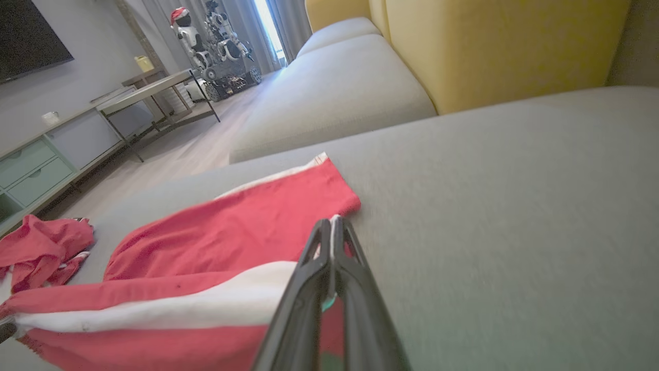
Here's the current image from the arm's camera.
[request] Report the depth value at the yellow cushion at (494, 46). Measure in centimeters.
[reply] about 44.4 centimeters
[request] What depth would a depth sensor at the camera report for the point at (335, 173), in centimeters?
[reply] about 32.8 centimeters
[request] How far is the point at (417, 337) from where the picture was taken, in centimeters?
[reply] about 17.5 centimeters
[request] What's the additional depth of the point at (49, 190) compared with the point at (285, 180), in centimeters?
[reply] about 132.5 centimeters
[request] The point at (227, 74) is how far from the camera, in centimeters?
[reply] about 310.3 centimeters
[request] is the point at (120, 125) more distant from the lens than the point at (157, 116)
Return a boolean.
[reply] false
